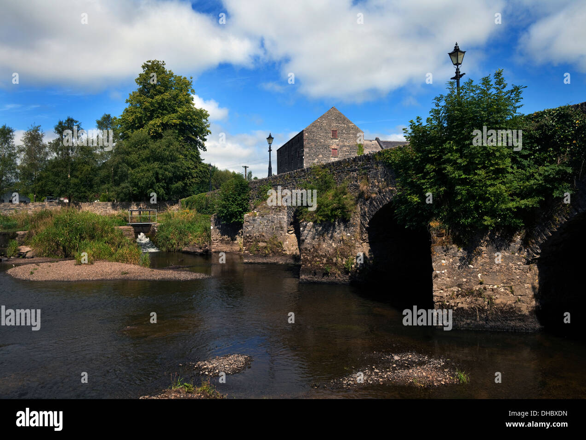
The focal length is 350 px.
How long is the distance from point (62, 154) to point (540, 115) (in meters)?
48.0

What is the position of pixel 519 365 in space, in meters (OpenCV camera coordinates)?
(4.62, 2.97, 7.20)

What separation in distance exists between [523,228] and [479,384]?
4.10 meters

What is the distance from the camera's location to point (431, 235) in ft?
31.6

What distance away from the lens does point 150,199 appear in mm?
39256

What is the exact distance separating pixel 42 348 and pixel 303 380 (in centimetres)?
617

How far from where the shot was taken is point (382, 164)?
42.4ft

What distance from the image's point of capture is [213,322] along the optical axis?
1020cm

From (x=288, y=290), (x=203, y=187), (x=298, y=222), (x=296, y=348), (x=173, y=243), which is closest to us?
(x=296, y=348)

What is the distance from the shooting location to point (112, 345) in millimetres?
8321

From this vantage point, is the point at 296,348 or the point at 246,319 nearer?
the point at 296,348

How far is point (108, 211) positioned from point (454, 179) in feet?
123

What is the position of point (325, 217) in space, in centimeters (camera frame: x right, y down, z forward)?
(141, -9, 1521)

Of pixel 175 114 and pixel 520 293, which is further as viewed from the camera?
pixel 175 114

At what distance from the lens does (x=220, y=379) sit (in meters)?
6.54

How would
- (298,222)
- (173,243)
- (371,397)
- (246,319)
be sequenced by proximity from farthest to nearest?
1. (173,243)
2. (298,222)
3. (246,319)
4. (371,397)

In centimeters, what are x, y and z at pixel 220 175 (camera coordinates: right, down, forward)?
(-1606, -996, 7807)

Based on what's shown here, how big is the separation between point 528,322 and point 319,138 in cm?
3229

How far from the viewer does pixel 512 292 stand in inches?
341

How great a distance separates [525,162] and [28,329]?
13508 millimetres

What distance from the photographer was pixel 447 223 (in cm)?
941

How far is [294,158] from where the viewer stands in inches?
1640

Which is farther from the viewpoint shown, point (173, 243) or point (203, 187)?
point (203, 187)
